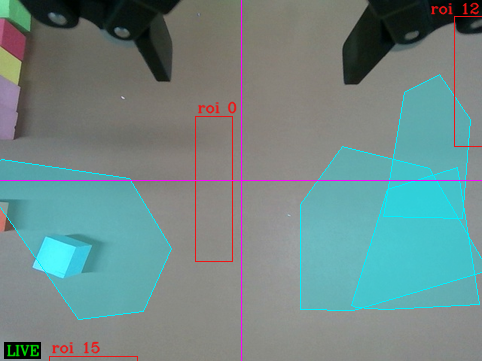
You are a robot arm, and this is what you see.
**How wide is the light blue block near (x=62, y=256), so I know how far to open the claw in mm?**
I'd say 83 mm.

